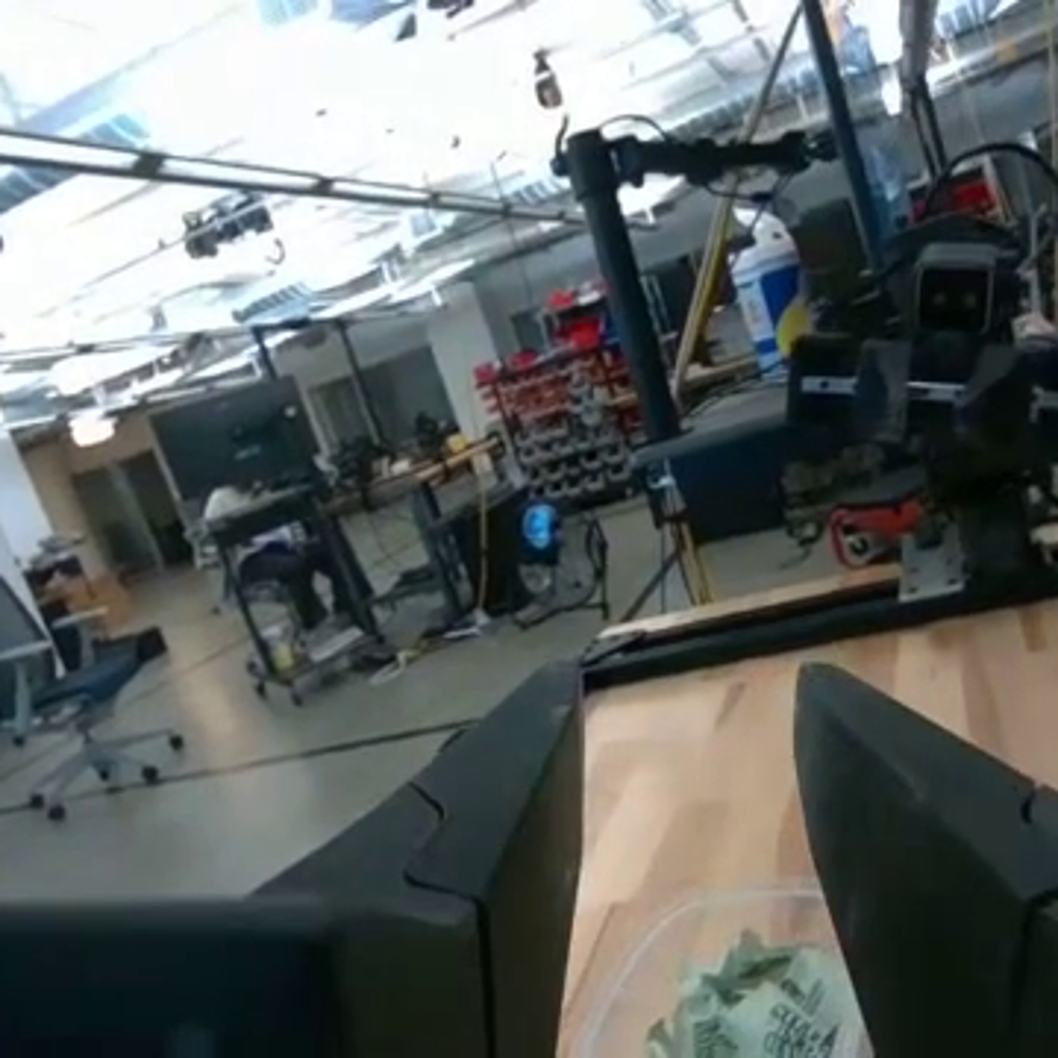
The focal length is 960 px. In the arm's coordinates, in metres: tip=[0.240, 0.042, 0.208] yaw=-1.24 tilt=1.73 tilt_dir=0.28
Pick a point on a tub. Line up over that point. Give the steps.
Tub: at (759, 985)
Where the gripper would land: below the picture
Gap right in the picture ~ -0.015 m
Gap up in the picture ~ 0.218 m
Picture right, in the arm's axes = (cos(yaw), sin(yaw)) = (cos(-1.24), sin(-1.24)) = (0.325, -0.946)
Picture up, in the arm's axes = (-sin(yaw), cos(yaw)) = (0.946, 0.325)
Move = gap right * picture right + gap up * picture up = -0.015 * (0.325, -0.946) + 0.218 * (0.946, 0.325) = (0.201, 0.085) m
New position = tip + move = (0.240, 0.042) + (0.201, 0.085) = (0.441, 0.127) m
Length of the move = sqrt(0.201**2 + 0.085**2) = 0.218 m
Lined up to begin with (within 0.02 m)? 0.218 >= 0.02, so no
